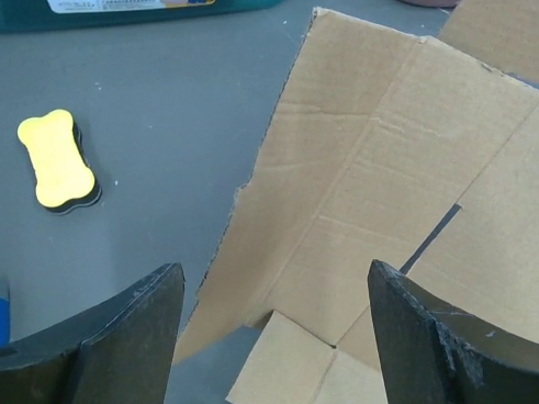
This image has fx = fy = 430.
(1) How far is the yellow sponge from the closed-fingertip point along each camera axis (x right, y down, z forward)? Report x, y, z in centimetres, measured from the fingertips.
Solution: (-13.8, -4.1, 13.6)
